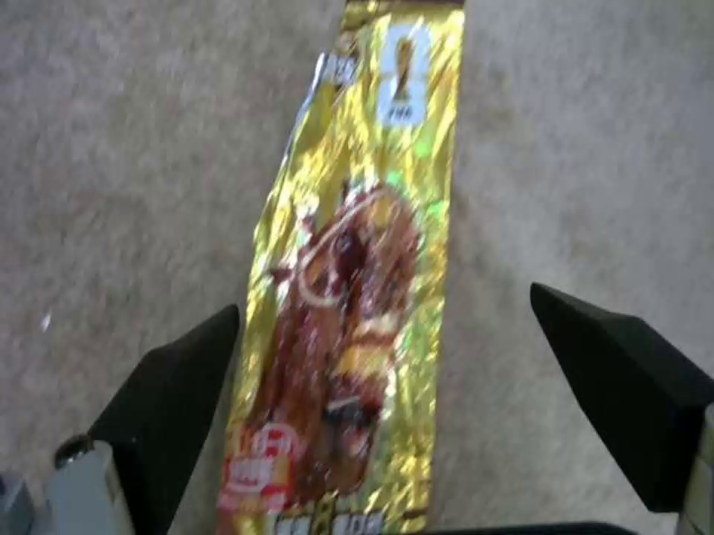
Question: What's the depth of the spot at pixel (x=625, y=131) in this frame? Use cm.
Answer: 18.8

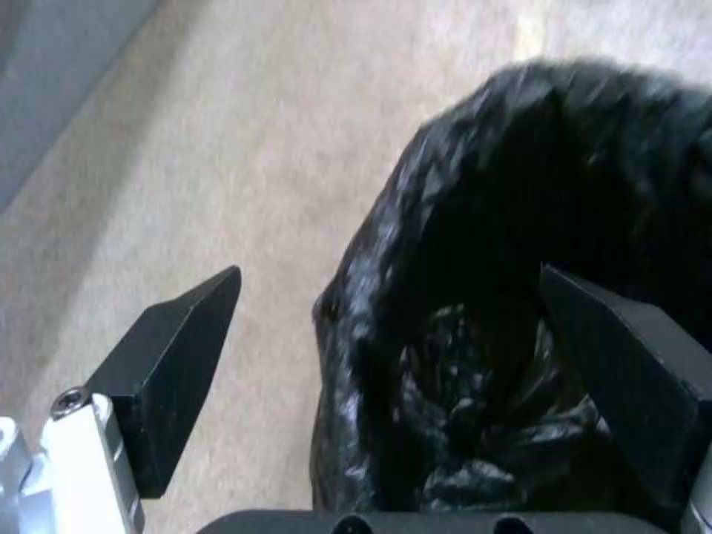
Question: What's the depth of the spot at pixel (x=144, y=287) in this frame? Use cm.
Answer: 42.0

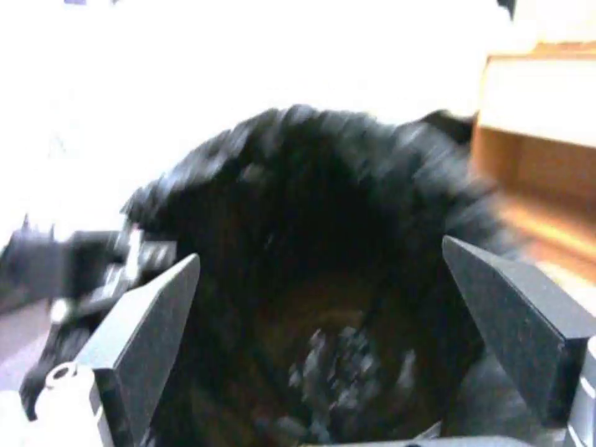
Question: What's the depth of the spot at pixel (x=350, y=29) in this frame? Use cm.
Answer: 73.6

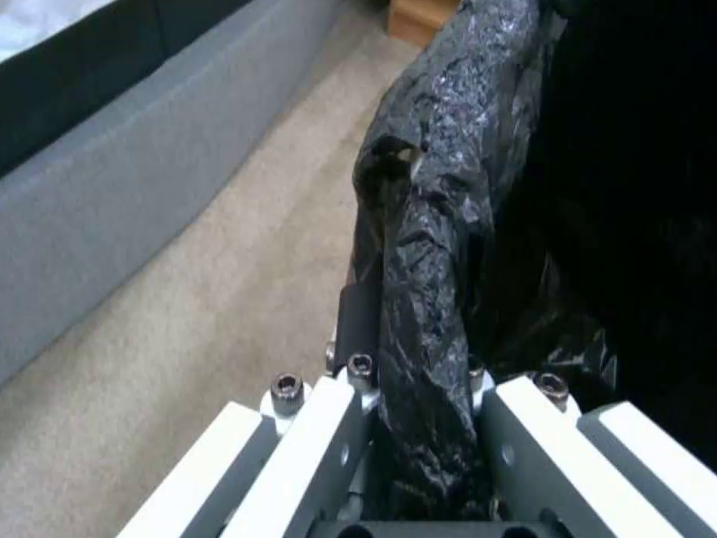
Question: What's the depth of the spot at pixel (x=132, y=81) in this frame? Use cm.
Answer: 47.0

